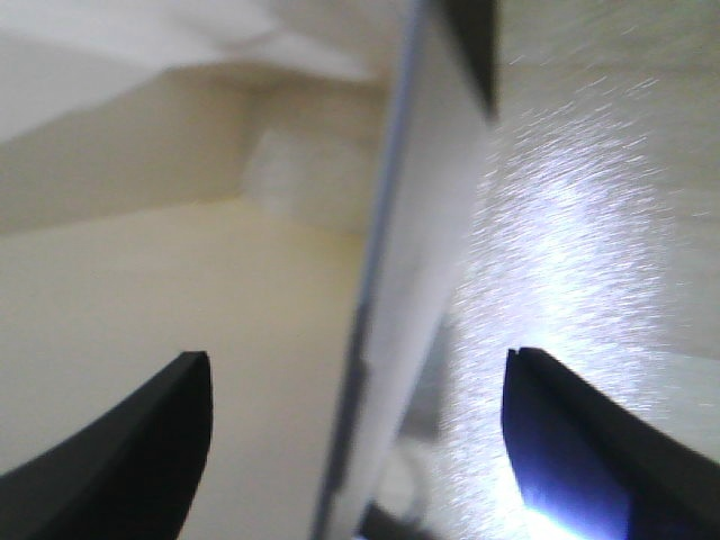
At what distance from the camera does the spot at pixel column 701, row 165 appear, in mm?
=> 520
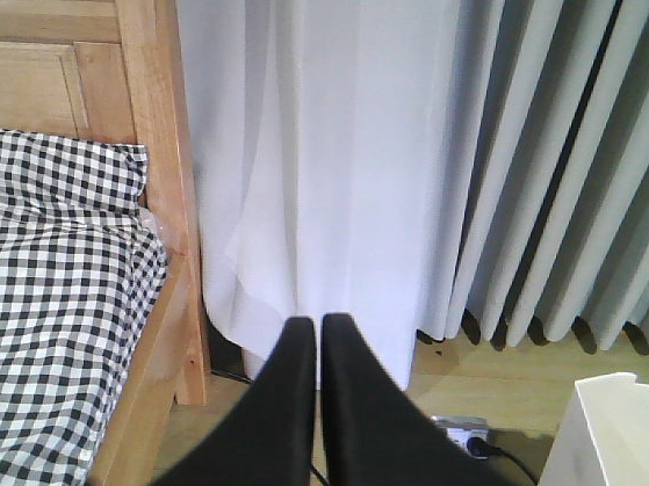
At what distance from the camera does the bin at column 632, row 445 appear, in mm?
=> 776
